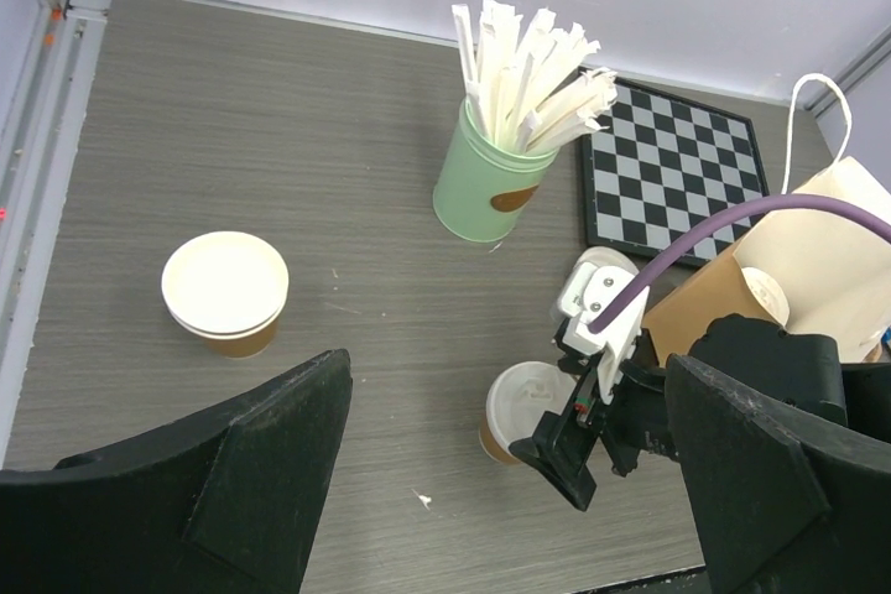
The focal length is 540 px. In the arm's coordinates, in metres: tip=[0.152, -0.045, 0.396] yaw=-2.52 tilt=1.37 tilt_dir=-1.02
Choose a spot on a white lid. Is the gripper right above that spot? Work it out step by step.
White lid: pixel (225, 279)
Going straight down, the gripper lands at: (371, 514)
Error right in the image ≈ -0.142 m
Error up in the image ≈ 0.156 m
Image right, in the arm's axes = (cos(yaw), sin(yaw)) = (cos(-2.52), sin(-2.52)) = (-0.813, -0.582)
Image up, in the arm's axes = (-sin(yaw), cos(yaw)) = (0.582, -0.813)
Move = error right × image right + error up × image up = -0.142 × (-0.813, -0.582) + 0.156 × (0.582, -0.813) = (0.206, -0.044) m
Target = tip + move = (0.152, -0.045) + (0.206, -0.044) = (0.358, -0.089) m
Length of the move = √(0.206² + (-0.044)²) = 0.211 m
Lined up (within 0.02 m)? 0.211 ≥ 0.02, so no
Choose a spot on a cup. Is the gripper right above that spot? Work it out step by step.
Cup: pixel (488, 180)
Going straight down, the gripper lands at: (371, 514)
Error right in the image ≈ 0.066 m
Error up in the image ≈ 0.305 m
Image right, in the arm's axes = (cos(yaw), sin(yaw)) = (cos(-2.52), sin(-2.52)) = (-0.813, -0.582)
Image up, in the arm's axes = (-sin(yaw), cos(yaw)) = (0.582, -0.813)
Move = error right × image right + error up × image up = 0.066 × (-0.813, -0.582) + 0.305 × (0.582, -0.813) = (0.124, -0.286) m
Target = tip + move = (0.152, -0.045) + (0.124, -0.286) = (0.276, -0.331) m
Length of the move = √(0.124² + (-0.286)²) = 0.312 m
Lined up (within 0.02 m)? 0.312 ≥ 0.02, so no
